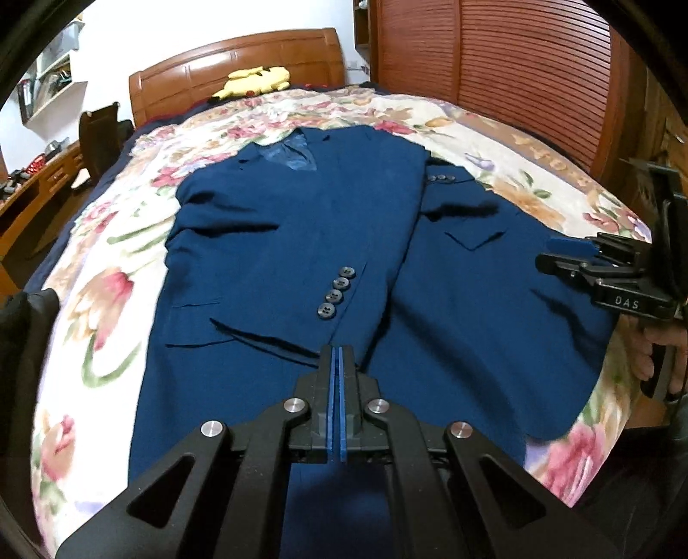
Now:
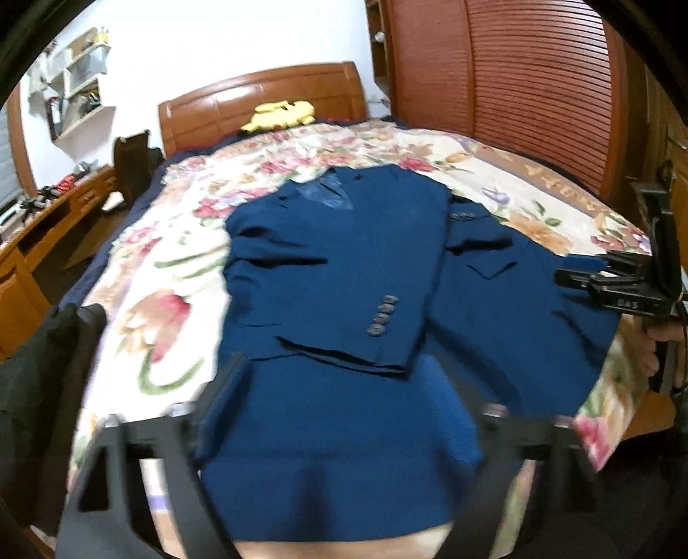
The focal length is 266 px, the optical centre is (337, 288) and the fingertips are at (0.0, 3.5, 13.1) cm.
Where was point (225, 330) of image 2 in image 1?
[159, 311]
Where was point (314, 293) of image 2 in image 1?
[262, 264]
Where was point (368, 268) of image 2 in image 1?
[325, 234]
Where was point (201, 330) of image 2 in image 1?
[140, 312]
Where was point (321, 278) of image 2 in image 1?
[272, 247]
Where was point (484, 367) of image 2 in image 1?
[462, 362]
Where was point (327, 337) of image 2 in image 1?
[269, 319]
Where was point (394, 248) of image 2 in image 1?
[358, 211]
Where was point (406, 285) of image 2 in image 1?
[369, 255]
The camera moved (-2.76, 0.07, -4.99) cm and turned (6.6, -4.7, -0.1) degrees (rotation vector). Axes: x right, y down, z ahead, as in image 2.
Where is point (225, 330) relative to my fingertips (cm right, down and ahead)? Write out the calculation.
In image 1: (159, 311)
Lens distortion: too large to triangulate
Estimated depth ≈ 27.0 cm
Right of the camera ≈ -12.2 cm
Down from the camera ≈ 4.5 cm
Offset = (right, down, depth) - fingertips = (-12.2, 4.5, 27.0) - (0.0, 3.5, 13.1) = (-12.2, 1.0, 13.9) cm
Between the fingers? no
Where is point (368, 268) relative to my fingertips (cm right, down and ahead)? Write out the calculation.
In image 1: (325, 234)
Lens distortion: small
Without the rotation = (325, 234) rotated by (-6.6, 4.7, 0.1) degrees = (347, 265)
Shift in x = 347 - 368 = -21 px
Pixels from centre = 347 - 337 = 10 px
Depth = (focal length × move right - pixels from centre × move ahead) / shift = (266 × (-2.76) - 10 × (-4.99)) / (-21) = (-734.16 - (-49.9)) / (-21) = -684.26 / (-21) = 32.6 cm
Right of the camera = (x - centre x) × depth / focal length = (368 - 337) × 32.6 / 266 = 3.8 cm
Down from the camera = (y - centre y) × depth / focal length = (268 - 288) × 32.6 / 266 = -2.5 cm
Offset = (right, down, depth) - fingertips = (3.8, -2.5, 32.6) - (0.0, 3.5, 13.1) = (3.8, -6.0, 19.5) cm
Between the fingers? no
